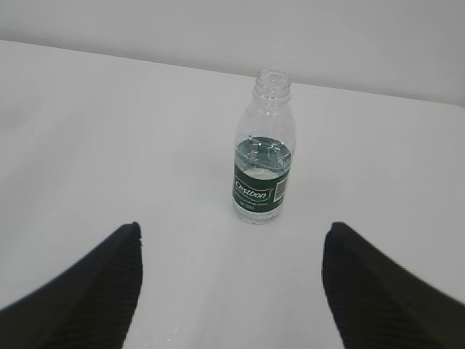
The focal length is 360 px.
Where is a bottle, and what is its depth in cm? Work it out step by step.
Location: (263, 150)
Endpoints: (235, 140), (293, 153)
Apparent size = √((293 − 235)² + (153 − 140)²) = 59 px
True size ≈ 5.6 cm
Distance = focal length × true size / apparent size = 360 × 5.6 / 59 = 34.2 cm
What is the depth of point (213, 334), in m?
0.32
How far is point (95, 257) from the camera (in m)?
0.09
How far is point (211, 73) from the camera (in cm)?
61.8
